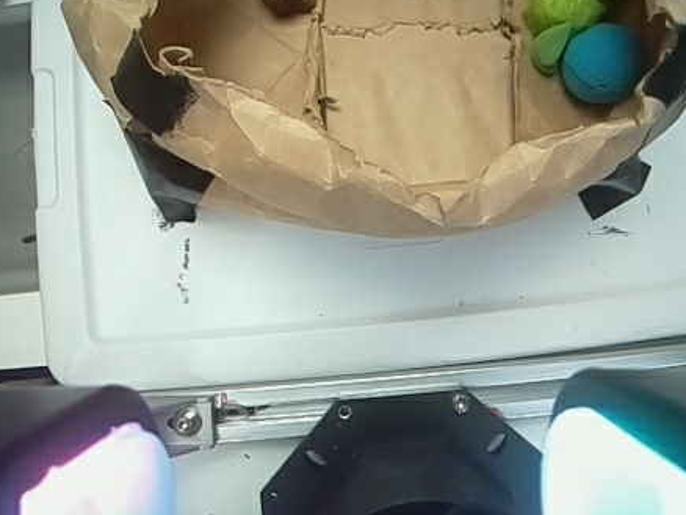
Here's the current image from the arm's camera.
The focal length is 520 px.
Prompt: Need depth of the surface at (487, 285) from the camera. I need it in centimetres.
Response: 27.8 centimetres

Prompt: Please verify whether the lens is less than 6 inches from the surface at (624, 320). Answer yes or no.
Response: no

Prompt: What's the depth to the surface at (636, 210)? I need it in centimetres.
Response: 27.8 centimetres

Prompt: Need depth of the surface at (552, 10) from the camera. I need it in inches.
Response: 10.1 inches

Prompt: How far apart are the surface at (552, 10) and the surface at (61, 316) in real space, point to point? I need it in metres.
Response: 0.309 metres

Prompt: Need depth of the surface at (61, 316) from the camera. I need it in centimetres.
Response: 27.9 centimetres

